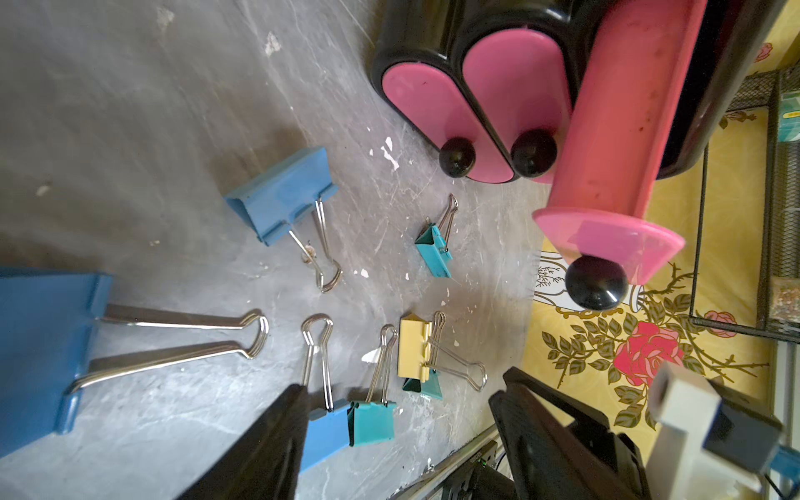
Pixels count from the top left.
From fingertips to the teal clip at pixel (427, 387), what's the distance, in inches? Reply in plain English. Something like 7.8 inches.
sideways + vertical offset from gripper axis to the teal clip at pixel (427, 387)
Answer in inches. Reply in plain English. It's 1.0 inches right and 6.1 inches down.
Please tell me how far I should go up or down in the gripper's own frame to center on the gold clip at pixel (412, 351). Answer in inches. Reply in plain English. It's 4.2 inches down.
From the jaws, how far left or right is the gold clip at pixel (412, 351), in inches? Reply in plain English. Roughly 0.4 inches right.
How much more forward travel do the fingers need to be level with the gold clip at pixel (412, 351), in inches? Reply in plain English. 4.8 inches more.
